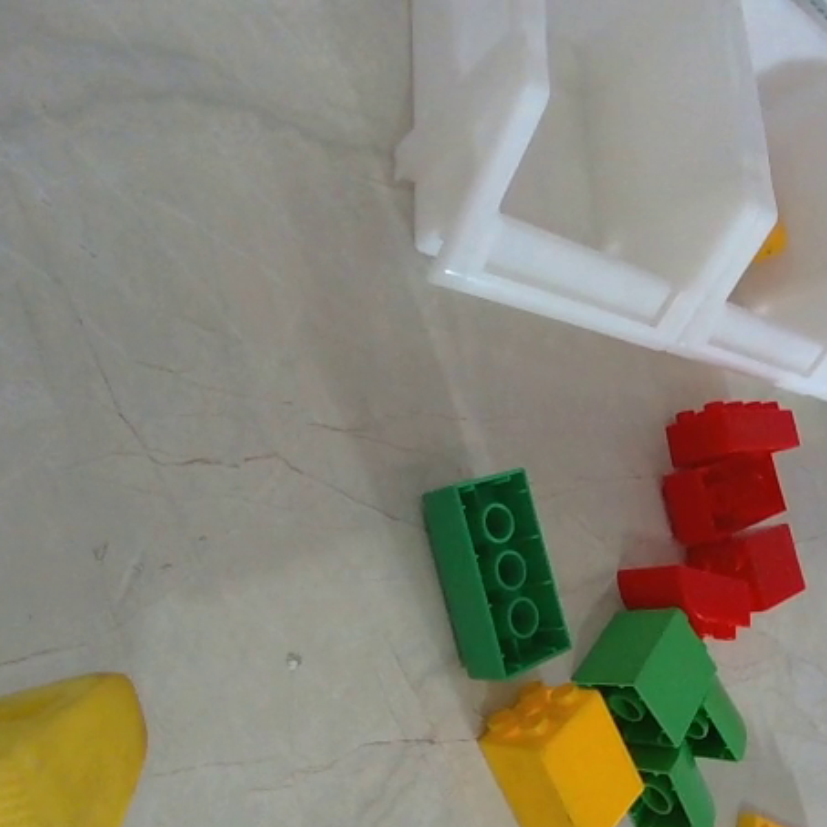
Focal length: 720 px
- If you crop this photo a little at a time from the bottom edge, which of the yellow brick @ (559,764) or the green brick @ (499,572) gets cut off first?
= the yellow brick
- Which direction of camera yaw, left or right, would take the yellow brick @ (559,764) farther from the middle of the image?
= left
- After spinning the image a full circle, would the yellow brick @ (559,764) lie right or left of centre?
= right
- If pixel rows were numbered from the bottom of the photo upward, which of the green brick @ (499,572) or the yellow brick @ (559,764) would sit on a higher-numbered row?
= the green brick
